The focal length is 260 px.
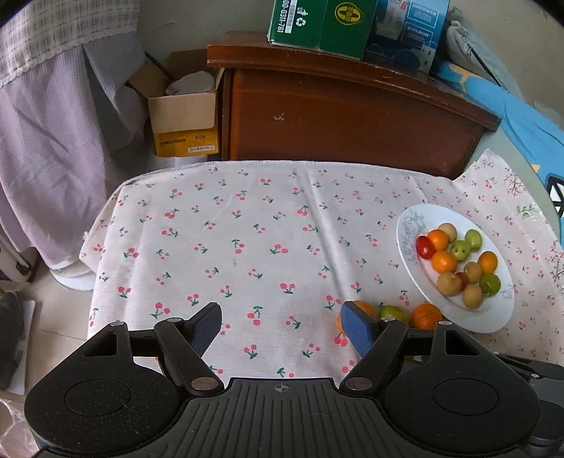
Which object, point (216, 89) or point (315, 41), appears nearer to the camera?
point (315, 41)

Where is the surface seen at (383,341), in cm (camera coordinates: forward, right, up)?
(8.2, 3.5, -3.4)

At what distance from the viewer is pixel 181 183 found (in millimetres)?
315

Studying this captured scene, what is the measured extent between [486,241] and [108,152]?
63.4 centimetres

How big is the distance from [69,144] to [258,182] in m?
0.335

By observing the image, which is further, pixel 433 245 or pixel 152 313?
pixel 433 245

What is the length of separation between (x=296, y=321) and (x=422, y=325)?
0.116 meters

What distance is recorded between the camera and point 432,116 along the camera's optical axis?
13.05 inches

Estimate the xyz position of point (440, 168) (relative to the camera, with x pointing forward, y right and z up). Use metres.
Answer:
(0.419, 0.299, 0.142)

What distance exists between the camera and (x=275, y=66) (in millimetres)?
255

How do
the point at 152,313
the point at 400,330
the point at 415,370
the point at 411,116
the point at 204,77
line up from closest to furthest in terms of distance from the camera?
the point at 415,370
the point at 400,330
the point at 152,313
the point at 411,116
the point at 204,77

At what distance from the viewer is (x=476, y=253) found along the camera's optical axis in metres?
0.304

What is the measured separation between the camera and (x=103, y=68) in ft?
0.889

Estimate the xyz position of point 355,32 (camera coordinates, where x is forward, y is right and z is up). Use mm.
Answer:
(227, 86, 249)

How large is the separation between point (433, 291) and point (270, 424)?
25.9 cm

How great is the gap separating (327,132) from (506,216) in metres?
0.341

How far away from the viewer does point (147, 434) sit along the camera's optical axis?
3.9cm

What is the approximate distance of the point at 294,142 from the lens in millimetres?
357

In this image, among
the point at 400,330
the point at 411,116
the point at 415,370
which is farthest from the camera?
the point at 411,116

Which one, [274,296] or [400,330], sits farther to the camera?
[274,296]

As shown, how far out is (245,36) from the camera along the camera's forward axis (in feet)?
1.066

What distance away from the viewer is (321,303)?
0.236 metres

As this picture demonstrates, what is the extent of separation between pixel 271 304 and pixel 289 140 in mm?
236
